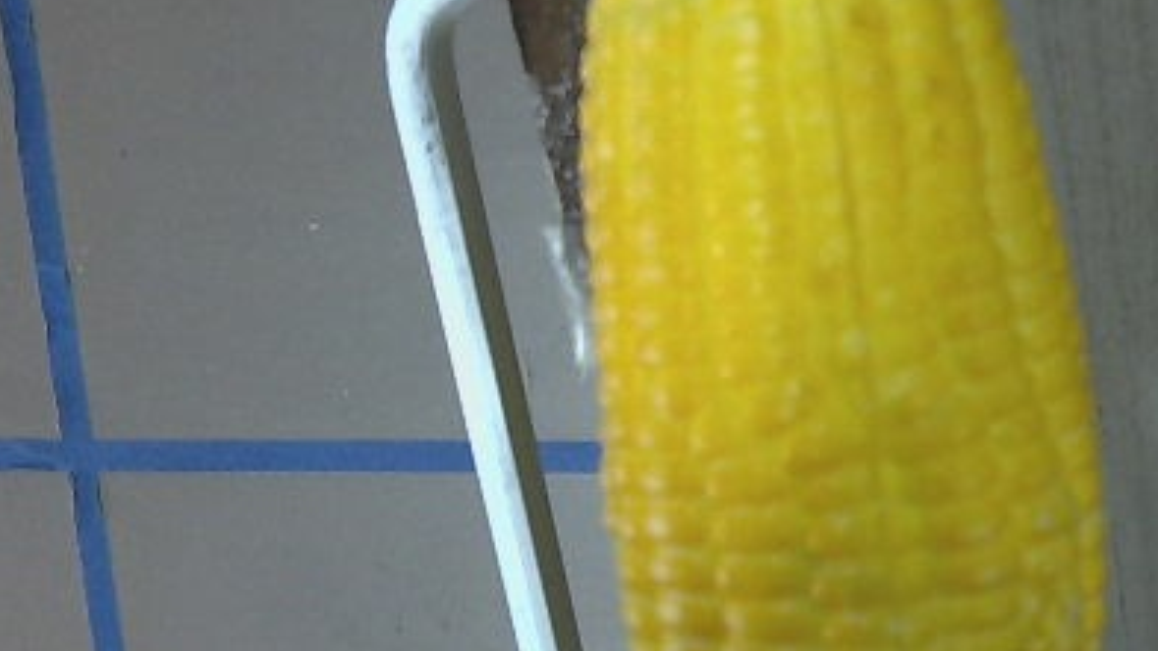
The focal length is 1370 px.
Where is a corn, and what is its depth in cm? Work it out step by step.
Position in the image: (855, 490)
Edges: (596, 299), (1066, 268)
Size in the image = √((1066 - 596)² + (299 - 268)²) = 471 px
Actual size ≈ 4.3 cm
Distance = focal length × actual size / size in the image = 1370 × 4.3 / 471 = 12.5 cm
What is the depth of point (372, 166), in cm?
38.7
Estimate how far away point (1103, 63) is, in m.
0.242
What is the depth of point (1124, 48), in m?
0.241
